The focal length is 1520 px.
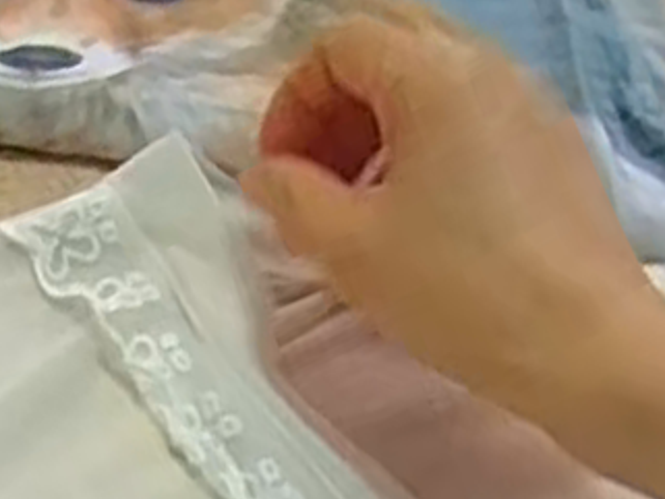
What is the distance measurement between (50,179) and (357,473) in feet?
0.430

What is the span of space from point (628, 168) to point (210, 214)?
129 mm

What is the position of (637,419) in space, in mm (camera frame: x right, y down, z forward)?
(59, 33, 314)

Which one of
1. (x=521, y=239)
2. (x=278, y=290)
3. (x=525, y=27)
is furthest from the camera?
(x=525, y=27)

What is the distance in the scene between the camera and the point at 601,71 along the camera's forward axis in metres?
0.493

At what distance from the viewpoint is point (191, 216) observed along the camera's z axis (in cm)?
41.2

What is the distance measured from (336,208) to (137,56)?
124mm

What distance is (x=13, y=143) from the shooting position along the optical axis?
1.422ft

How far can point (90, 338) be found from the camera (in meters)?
0.386

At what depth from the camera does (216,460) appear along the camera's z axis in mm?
362

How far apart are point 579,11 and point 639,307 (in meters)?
0.205

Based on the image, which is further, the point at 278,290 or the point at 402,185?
the point at 278,290

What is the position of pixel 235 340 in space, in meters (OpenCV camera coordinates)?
(-0.025, 0.023, 0.389)

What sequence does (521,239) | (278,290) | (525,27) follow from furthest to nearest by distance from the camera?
(525,27) → (278,290) → (521,239)

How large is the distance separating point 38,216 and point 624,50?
0.666 ft

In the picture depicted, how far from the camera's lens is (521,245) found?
1.094 ft

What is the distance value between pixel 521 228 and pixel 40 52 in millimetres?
185

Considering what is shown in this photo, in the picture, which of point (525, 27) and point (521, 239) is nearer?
point (521, 239)

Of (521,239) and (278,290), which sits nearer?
(521,239)

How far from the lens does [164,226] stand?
16.23 inches

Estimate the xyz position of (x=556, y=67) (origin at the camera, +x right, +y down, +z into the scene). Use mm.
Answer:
(69, -57, 484)

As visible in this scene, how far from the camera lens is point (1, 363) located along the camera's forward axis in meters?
0.373

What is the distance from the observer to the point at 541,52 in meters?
0.487
